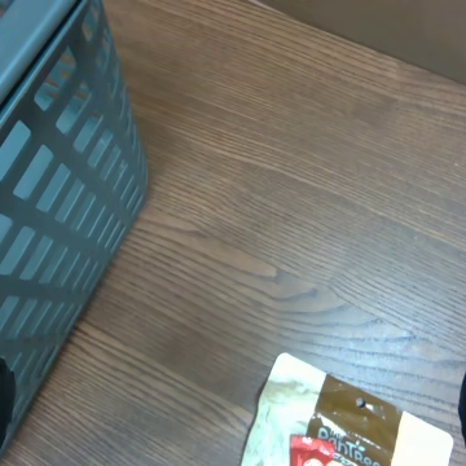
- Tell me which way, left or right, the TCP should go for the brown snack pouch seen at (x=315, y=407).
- Right, I think.
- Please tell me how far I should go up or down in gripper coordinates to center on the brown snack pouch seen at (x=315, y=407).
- Go 20.8 cm down.
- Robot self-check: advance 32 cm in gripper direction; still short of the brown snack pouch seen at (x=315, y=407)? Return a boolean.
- False
